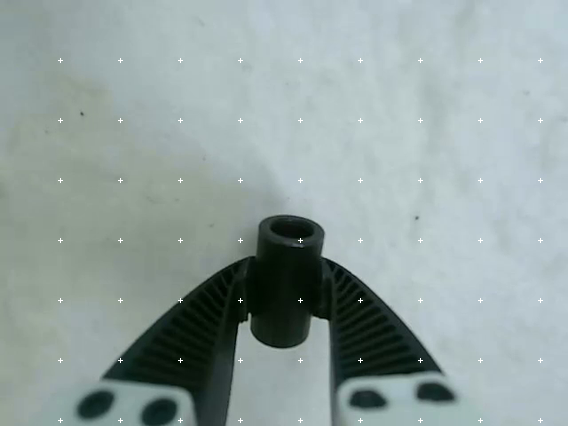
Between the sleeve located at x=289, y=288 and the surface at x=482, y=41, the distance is 3 inches.
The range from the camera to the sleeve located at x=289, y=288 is 4 inches.
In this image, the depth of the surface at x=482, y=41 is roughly 4 inches.
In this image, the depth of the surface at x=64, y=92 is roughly 5 inches.
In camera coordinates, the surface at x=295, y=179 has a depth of 5 inches.
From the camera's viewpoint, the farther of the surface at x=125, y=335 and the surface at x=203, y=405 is the surface at x=125, y=335.
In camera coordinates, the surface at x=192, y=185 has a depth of 5 inches.
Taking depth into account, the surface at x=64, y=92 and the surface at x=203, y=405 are 4 inches apart.
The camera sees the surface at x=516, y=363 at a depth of 6 inches.
